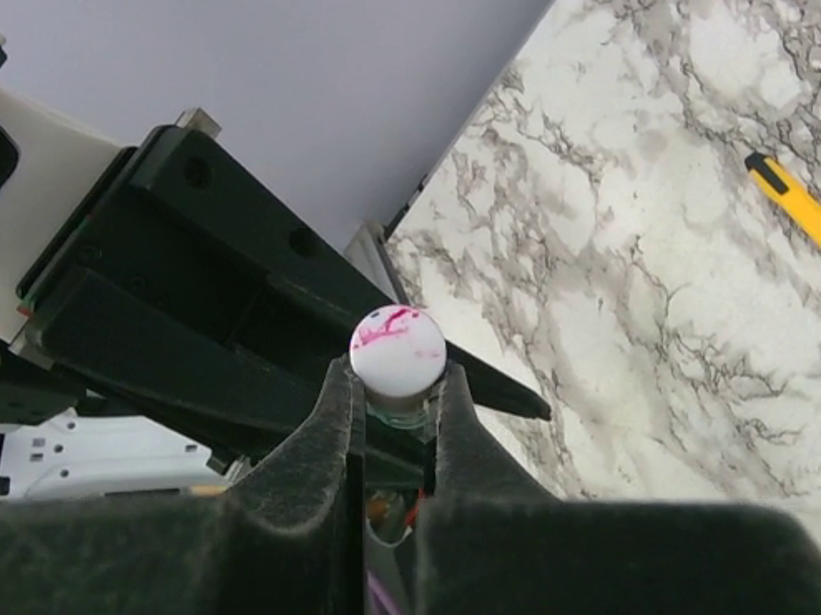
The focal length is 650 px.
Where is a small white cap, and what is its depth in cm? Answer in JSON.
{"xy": [396, 344], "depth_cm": 13.2}
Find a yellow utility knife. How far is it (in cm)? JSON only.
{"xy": [773, 178], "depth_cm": 39.3}
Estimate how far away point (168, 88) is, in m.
0.581
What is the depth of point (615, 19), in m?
0.533
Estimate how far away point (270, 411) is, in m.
0.165
